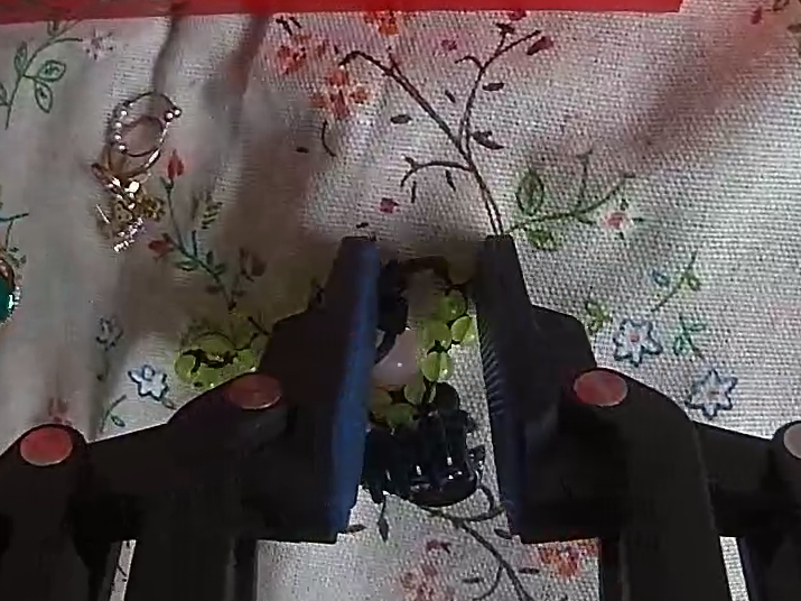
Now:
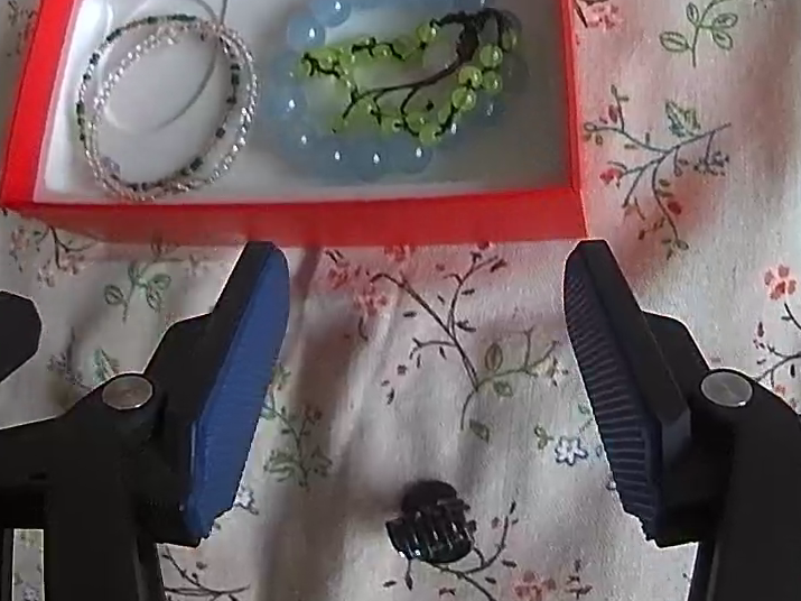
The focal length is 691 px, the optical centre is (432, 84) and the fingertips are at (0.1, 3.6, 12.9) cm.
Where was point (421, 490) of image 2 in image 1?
[407, 394]
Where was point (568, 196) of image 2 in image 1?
out of view
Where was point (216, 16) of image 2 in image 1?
out of view
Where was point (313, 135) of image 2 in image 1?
out of view
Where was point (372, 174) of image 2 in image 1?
out of view
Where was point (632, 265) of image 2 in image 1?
[742, 60]
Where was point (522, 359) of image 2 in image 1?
[574, 198]
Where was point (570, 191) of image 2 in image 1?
out of view
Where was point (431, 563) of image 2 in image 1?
[417, 503]
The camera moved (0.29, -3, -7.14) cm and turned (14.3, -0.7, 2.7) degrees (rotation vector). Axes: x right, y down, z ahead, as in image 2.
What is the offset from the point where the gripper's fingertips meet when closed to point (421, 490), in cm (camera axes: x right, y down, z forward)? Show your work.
Match in image 1: (407, 394)
Lens distortion: too large to triangulate
Depth by eye ≈ 17.4 cm
Right of the camera ≈ -0.3 cm
Down from the camera ≈ 11.7 cm
Offset = (right, down, depth) - fingertips = (-0.3, 11.7, 17.4) - (0.1, 3.6, 12.9) = (-0.4, 8.1, 4.5) cm
Between the fingers? no
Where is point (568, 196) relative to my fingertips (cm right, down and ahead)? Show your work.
Match in image 1: out of view, so can't triangulate
Depth by eye ≈ 15.2 cm
Right of the camera = (x - centre x) * depth / focal length = (568 - 432) * 15.2 / 691 = 3.0 cm
Down from the camera = (y - centre y) * depth / focal length = (196 - 84) * 15.2 / 691 = 2.5 cm
Offset = (right, down, depth) - fingertips = (3.0, 2.5, 15.2) - (0.1, 3.6, 12.9) = (2.9, -1.1, 2.3) cm
Between the fingers? no
